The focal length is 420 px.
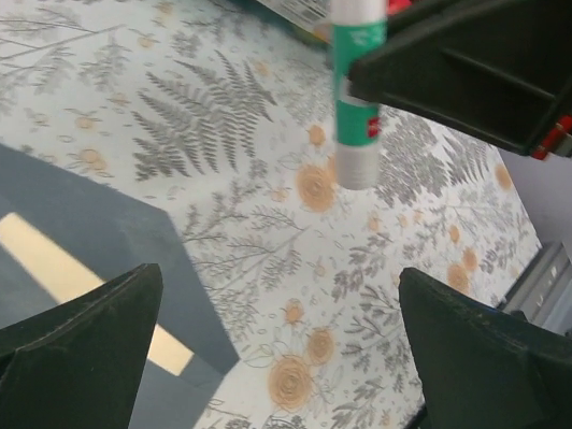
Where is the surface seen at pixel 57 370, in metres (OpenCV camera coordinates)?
(-0.044, 0.030, 0.080)

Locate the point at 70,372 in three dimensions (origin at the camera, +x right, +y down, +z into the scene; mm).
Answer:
(-44, 32, 85)

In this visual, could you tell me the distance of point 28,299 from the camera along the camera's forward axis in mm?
241

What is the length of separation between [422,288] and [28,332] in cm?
10.0

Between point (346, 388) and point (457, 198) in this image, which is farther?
point (457, 198)

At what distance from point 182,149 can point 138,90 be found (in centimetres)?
5.4

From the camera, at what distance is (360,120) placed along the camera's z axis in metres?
0.166

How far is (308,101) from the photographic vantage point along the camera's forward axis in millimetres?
420

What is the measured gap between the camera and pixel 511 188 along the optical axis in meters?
0.626

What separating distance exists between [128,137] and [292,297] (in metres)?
0.178

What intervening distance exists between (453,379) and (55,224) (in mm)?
246

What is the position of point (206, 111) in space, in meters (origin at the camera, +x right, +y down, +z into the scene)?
(-0.065, -0.085, 0.348)

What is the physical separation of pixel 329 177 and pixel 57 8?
0.258 metres

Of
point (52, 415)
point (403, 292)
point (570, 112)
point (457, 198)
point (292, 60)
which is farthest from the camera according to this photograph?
point (457, 198)

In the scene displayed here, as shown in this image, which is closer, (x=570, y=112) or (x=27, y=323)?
(x=27, y=323)

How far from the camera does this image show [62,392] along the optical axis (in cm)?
8.2

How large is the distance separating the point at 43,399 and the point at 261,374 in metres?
0.257

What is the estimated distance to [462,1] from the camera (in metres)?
0.163

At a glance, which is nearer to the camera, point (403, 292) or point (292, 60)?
point (403, 292)

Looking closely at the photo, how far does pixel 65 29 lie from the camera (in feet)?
0.970

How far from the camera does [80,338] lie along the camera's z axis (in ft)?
0.292

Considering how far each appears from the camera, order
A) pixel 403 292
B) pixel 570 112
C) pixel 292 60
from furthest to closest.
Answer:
pixel 292 60, pixel 570 112, pixel 403 292

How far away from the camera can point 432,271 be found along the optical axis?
0.466 meters
